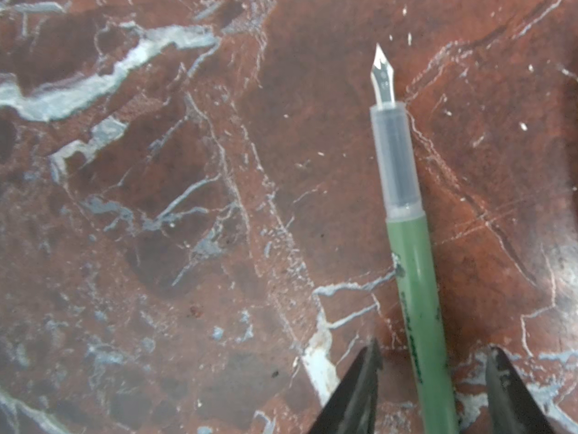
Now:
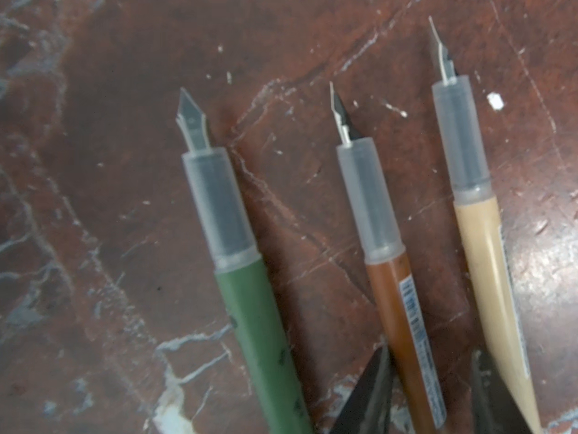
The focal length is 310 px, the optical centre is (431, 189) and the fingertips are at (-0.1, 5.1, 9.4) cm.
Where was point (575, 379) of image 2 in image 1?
out of view
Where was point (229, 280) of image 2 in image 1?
[399, 230]
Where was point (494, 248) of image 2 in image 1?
out of view
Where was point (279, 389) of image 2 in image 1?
[433, 345]
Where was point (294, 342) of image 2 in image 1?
[442, 302]
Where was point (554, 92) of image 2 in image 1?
out of view
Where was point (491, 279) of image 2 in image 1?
out of view
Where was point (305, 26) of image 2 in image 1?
out of view
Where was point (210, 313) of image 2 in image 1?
[365, 264]
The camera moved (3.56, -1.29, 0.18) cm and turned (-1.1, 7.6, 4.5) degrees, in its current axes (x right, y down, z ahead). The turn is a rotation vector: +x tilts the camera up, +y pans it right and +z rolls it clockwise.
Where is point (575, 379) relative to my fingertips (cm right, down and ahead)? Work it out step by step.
Match in image 1: out of view, so can't triangulate
Estimated depth ≈ 9.9 cm
Right of the camera ≈ 4.6 cm
Down from the camera ≈ 5.7 cm
Offset = (right, down, depth) − fingertips = (4.6, 5.7, 9.9) − (-0.1, 5.1, 9.4) = (4.7, 0.6, 0.5) cm
Would the fingertips close on that exact spot? maybe
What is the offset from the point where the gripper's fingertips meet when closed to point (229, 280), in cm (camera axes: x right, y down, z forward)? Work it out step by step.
Match in image 1: (399, 230)
Lens distortion: small
Without the rotation = (399, 230) rotated by (1.1, -7.6, -4.5) degrees = (360, 229)
Parallax in x = 360 − 229 = 131 px
Pixels from centre = 360 − 431 = -71 px
Depth = (focal length × move right − pixels from centre × move ahead) ÷ parallax = (310 × 3.56 − (-71) × 0.18) ÷ 131 = (1103.6 − (-12.78)) ÷ 131 = 1116.38 ÷ 131 = 8.5 cm
Right of the camera ≈ -5.5 cm
Down from the camera ≈ 2.3 cm
Offset = (right, down, depth) − fingertips = (-5.5, 2.3, 8.5) − (-0.1, 5.1, 9.4) = (-5.4, -2.8, -0.9) cm
Would the fingertips close on that exact spot? no
